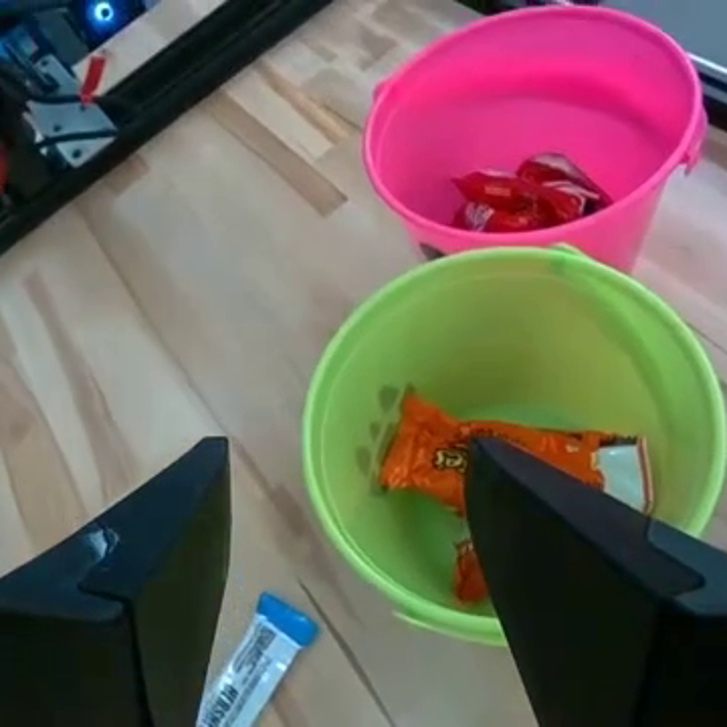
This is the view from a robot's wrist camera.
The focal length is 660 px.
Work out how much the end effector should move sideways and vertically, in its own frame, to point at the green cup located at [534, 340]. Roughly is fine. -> Right: 95 millimeters, down: 41 millimeters.
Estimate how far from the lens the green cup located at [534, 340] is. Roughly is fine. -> Approx. 300 millimeters.
